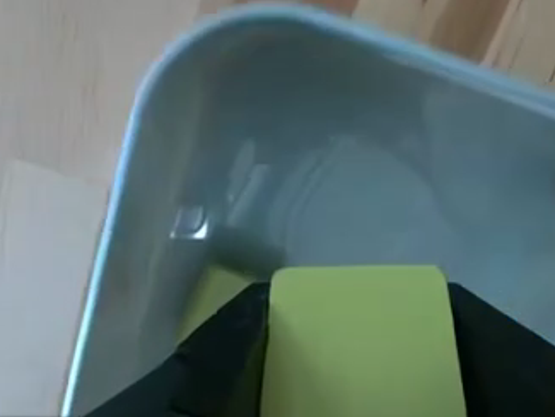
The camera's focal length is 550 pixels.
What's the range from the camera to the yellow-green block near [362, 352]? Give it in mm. 84 mm
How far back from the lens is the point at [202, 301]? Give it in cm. 18.4 cm
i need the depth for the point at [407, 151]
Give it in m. 0.176 m
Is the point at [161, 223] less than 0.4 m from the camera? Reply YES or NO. YES
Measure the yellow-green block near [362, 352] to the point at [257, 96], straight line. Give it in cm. 10.1 cm
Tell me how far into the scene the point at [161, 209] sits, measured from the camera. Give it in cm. 17.0 cm
